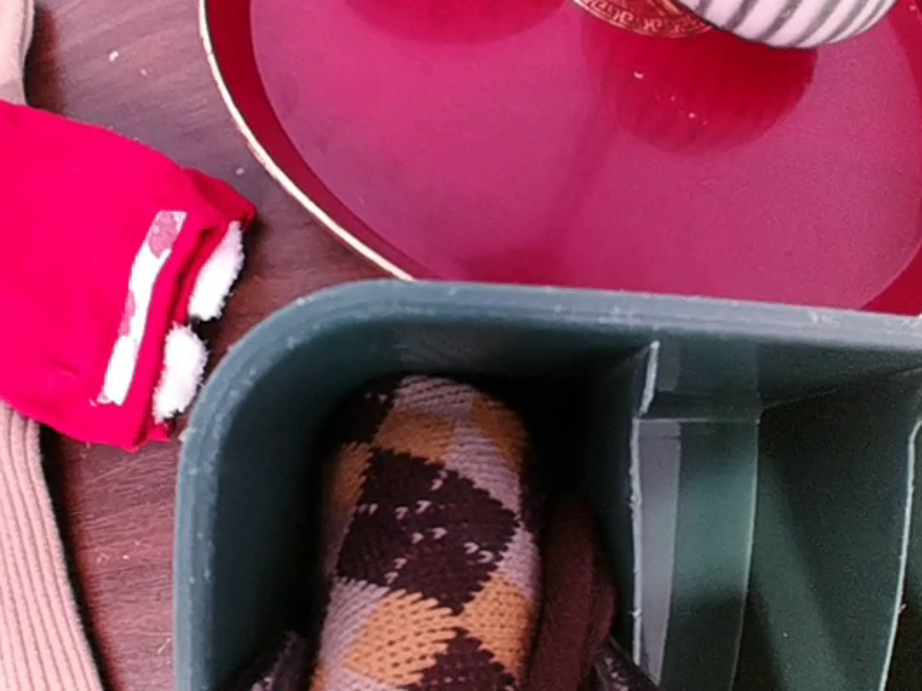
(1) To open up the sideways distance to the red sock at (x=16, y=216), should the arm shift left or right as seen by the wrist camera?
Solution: right
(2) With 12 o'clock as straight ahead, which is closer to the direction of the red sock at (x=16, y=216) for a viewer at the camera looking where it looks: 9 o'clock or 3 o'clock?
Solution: 9 o'clock
